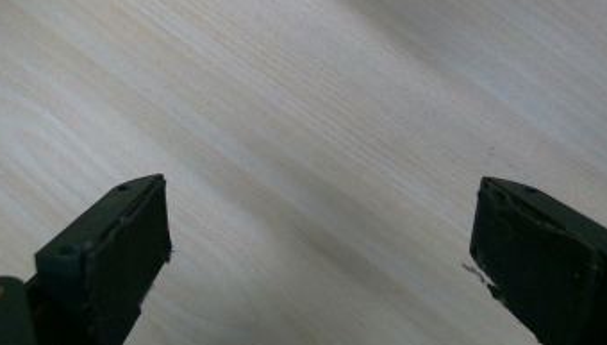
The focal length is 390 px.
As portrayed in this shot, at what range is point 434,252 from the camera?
0.510 ft

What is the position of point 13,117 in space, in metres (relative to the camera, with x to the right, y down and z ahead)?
(-0.125, -0.024, 0.161)

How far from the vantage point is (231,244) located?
158mm

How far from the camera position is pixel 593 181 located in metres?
0.15

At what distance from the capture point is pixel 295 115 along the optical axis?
0.16 metres

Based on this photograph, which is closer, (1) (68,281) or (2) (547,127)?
(1) (68,281)

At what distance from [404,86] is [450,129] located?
0.081ft

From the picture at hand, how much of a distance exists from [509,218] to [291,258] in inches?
3.57

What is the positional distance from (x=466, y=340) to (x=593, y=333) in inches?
3.89

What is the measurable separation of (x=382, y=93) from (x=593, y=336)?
10.8 cm

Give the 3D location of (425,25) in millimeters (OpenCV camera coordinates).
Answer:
(48, -58, 155)

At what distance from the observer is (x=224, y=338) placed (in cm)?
15.8

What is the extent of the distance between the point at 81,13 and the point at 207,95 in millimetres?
66

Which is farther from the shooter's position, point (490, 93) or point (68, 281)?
point (490, 93)

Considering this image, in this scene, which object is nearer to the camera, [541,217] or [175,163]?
[541,217]

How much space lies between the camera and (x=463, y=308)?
0.15 metres

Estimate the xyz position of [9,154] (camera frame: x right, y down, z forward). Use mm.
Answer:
(-127, -8, 161)

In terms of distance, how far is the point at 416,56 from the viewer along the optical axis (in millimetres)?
155

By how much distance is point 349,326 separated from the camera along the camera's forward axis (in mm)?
157

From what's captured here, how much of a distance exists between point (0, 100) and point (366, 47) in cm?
15.8

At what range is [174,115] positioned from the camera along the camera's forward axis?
0.16 m
